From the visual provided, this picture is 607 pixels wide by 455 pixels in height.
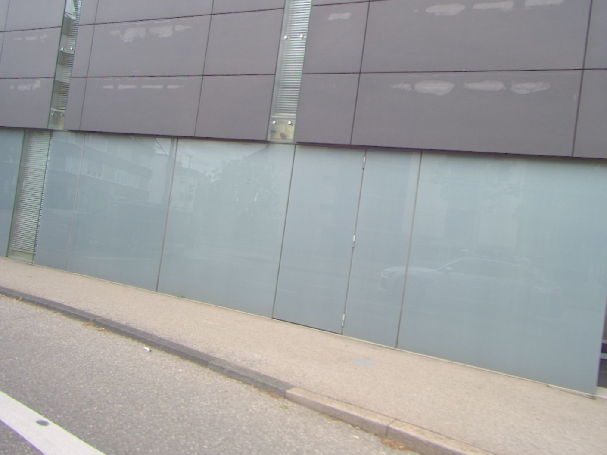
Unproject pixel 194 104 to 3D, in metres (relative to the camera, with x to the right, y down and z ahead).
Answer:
(-1.93, -2.11, 7.83)

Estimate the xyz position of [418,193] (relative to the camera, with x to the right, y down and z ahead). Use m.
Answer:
(1.65, -0.46, 5.97)

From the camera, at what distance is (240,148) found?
7.42m

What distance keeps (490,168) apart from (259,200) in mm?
3682

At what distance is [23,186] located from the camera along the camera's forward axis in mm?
10224

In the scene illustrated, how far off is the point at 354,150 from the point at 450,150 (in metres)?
1.48

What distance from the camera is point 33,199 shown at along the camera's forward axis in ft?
32.9

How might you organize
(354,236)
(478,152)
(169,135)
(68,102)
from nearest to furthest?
(478,152)
(354,236)
(169,135)
(68,102)

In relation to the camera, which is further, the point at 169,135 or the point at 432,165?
the point at 169,135

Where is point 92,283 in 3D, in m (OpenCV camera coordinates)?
(-3.88, 1.00, 8.32)

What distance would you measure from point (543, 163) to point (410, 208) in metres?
1.81

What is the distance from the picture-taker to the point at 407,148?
5936 millimetres

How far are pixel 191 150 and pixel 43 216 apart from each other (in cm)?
406

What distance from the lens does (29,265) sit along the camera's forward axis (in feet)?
31.8

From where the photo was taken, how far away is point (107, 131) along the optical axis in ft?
28.7

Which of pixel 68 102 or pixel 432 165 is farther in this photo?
pixel 68 102

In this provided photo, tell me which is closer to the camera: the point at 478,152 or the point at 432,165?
the point at 478,152

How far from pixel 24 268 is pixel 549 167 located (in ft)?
32.1

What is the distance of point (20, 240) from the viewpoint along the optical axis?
1014 centimetres

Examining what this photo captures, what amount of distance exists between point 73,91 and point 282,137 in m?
5.09

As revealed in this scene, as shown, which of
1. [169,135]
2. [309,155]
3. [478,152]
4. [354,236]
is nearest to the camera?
[478,152]

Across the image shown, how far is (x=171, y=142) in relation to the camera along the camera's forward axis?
26.9ft

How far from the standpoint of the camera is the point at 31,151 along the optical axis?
10198 mm
